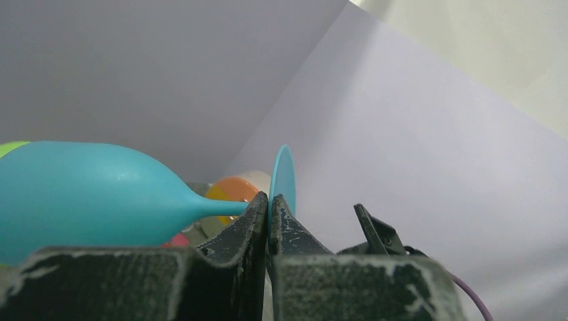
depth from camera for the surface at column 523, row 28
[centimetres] 77.7
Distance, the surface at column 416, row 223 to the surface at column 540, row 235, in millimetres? 282
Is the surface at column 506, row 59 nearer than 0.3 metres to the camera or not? No
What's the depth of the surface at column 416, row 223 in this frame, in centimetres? 83.3
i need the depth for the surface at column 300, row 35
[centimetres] 96.3
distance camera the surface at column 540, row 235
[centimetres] 70.8
